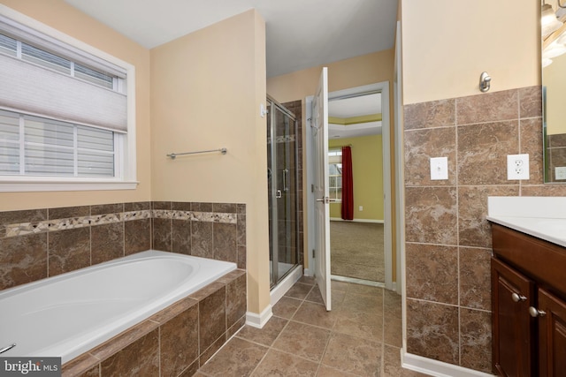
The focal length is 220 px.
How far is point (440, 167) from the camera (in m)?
1.216
